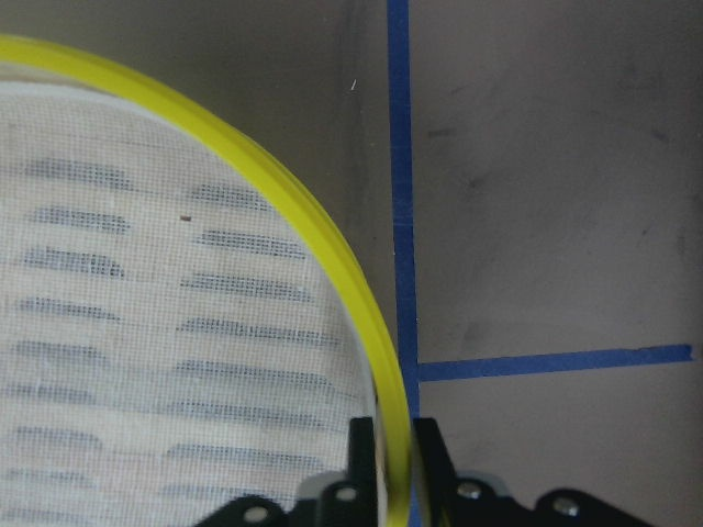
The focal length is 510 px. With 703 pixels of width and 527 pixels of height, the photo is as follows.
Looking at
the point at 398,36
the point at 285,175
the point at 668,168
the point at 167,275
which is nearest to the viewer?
the point at 285,175

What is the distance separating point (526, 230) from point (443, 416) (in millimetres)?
106

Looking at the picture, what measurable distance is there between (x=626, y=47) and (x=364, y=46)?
12.7 centimetres

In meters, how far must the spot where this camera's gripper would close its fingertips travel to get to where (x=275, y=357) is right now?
0.048

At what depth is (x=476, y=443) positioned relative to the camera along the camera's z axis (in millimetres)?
270

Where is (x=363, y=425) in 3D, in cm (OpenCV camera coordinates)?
(0.1, 4.9, 15.1)

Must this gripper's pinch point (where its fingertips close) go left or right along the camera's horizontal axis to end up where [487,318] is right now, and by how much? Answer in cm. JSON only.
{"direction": "right", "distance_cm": 5.5}

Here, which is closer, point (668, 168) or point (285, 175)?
point (285, 175)

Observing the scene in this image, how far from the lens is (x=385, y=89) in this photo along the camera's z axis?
23.8 centimetres

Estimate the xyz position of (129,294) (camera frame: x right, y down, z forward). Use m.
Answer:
(-0.075, 0.011, 0.165)

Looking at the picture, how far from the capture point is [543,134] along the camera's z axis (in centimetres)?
24.7

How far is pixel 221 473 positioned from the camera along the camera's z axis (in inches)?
6.75

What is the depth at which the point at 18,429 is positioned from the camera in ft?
0.545

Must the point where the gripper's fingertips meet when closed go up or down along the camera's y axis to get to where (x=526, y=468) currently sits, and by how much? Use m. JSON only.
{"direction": "down", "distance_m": 0.053}

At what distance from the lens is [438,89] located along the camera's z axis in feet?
0.787

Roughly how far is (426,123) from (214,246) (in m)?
0.127

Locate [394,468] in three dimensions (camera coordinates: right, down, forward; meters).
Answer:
(0.010, 0.054, 0.132)

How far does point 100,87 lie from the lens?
0.118 metres

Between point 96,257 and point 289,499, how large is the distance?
0.102 meters

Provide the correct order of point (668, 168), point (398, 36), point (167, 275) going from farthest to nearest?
point (668, 168) > point (398, 36) > point (167, 275)

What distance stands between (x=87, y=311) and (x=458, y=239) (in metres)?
0.166

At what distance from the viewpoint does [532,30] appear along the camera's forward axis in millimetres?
239

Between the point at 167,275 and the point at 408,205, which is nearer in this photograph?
the point at 167,275

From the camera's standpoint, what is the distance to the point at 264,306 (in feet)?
0.545

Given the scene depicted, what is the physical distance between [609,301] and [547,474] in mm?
101

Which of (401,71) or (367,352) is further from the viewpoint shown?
(401,71)

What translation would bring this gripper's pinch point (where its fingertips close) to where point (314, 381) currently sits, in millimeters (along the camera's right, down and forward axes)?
(-25, -20, 8)
